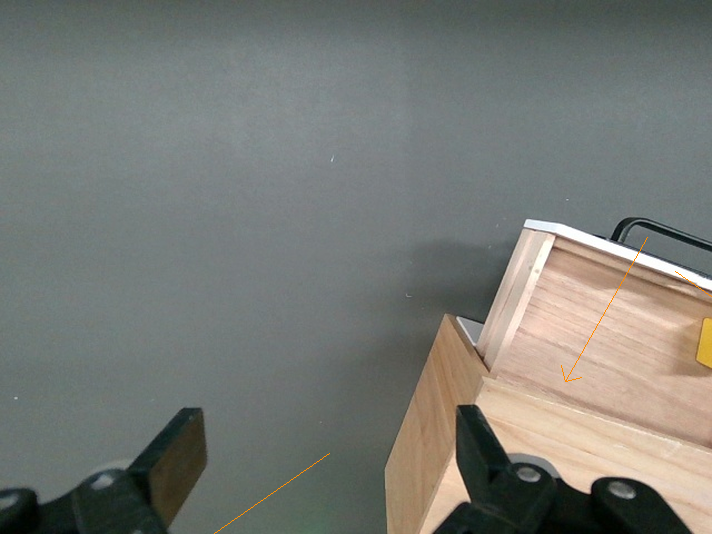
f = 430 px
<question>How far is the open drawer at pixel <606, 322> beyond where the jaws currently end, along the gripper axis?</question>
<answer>29.5 centimetres</answer>
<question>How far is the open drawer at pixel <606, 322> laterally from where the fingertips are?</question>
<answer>right: 27.5 centimetres</answer>
